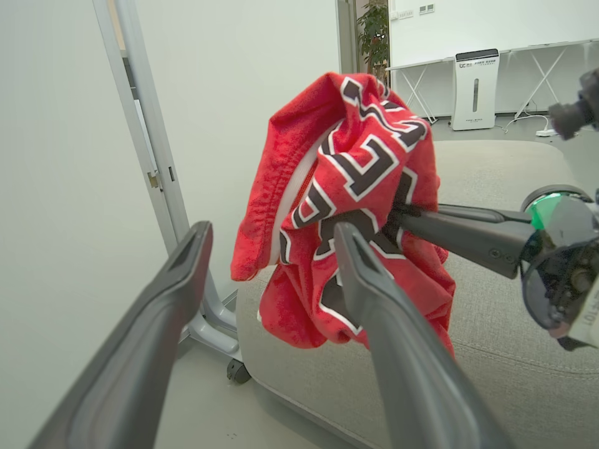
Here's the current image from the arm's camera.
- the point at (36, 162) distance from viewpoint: 437 mm
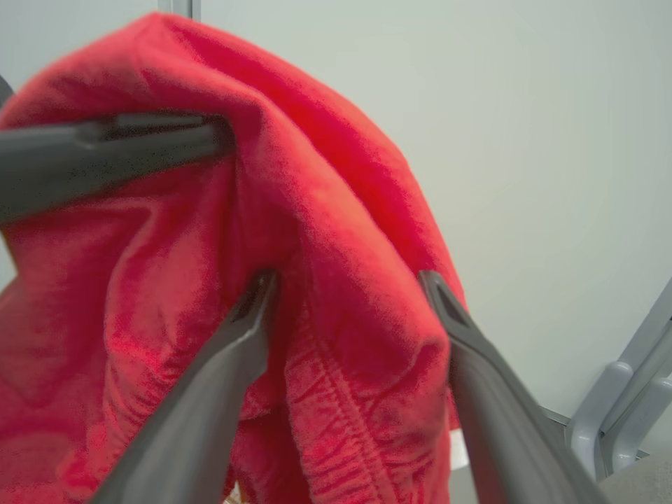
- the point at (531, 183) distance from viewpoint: 513 mm
